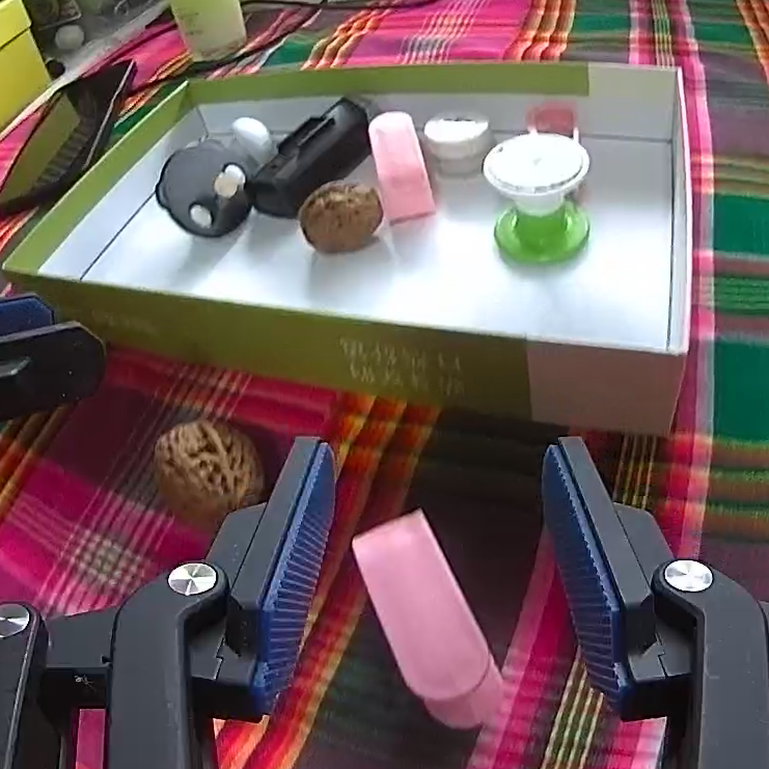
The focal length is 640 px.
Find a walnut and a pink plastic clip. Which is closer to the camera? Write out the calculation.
Walnut: pixel (341, 215), depth ≈ 21.8 cm
Pink plastic clip: pixel (439, 651), depth ≈ 11.1 cm
Compare the depths: 11.1 < 21.8
Answer: pink plastic clip
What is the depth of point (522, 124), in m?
0.263
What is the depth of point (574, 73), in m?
0.242
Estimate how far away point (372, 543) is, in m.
0.135
